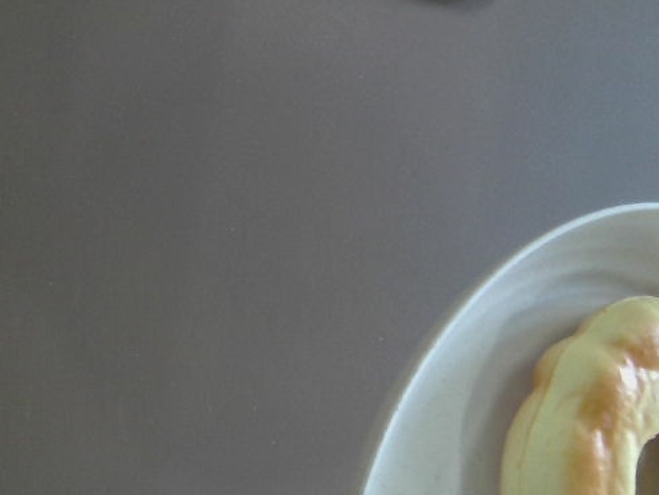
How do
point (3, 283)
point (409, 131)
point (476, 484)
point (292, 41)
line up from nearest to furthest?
point (476, 484)
point (3, 283)
point (292, 41)
point (409, 131)

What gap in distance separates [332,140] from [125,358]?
6.11 inches

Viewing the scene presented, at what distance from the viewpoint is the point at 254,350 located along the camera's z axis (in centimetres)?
31.4

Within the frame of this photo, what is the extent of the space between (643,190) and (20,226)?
369mm

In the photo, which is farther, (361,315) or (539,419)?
(361,315)

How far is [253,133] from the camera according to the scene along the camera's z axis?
0.32 m

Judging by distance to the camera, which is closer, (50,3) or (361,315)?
(50,3)

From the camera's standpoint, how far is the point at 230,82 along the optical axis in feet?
1.05

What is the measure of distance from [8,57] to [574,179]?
321 millimetres

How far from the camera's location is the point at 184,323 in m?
0.30

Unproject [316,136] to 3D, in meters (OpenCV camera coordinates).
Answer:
(-0.007, -0.059, 0.335)

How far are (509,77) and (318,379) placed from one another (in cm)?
21.2

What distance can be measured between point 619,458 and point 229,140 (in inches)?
8.75

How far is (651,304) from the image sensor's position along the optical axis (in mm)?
196

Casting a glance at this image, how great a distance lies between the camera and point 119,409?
288mm

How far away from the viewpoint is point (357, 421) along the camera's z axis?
332 millimetres

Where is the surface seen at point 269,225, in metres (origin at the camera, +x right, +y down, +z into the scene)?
(-0.031, -0.011, 0.322)

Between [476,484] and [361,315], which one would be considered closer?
[476,484]

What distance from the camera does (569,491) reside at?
18.1cm

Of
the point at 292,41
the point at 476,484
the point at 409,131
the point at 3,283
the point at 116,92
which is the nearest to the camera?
the point at 476,484

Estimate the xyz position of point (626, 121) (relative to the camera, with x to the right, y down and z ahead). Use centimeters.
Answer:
(18.8, -8.0, 41.4)

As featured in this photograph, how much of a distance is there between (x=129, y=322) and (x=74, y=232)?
49 millimetres

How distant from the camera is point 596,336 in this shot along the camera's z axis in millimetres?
193
